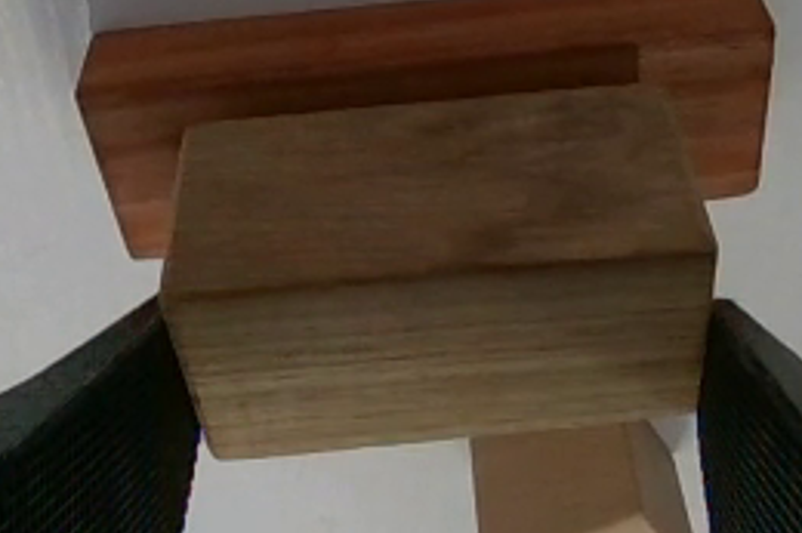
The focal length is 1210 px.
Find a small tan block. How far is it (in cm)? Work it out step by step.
Location: (436, 269)
Edge pixels: (163, 296), (713, 244)
Size in pixels = sqrt((713 - 163)^2 + (296 - 244)^2) = 552 px
Actual size ≈ 5.7 cm
Distance = focal length * actual size / size in pixels = 1210 * 5.7 / 552 = 12.5 cm
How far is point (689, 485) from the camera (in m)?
0.24
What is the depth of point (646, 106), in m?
0.14
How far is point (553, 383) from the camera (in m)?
0.14
